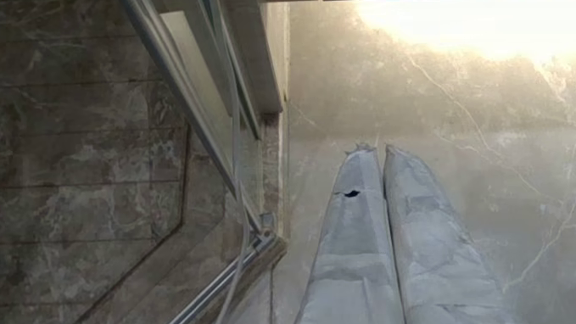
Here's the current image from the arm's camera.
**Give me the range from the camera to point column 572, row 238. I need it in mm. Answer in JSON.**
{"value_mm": 676}

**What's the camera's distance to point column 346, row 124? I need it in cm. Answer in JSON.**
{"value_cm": 75.8}

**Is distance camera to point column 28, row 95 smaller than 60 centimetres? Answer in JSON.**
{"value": false}

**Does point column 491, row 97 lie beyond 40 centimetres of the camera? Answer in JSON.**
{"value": true}

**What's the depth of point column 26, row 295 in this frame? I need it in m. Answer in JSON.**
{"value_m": 0.651}

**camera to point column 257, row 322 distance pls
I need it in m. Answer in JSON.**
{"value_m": 0.649}

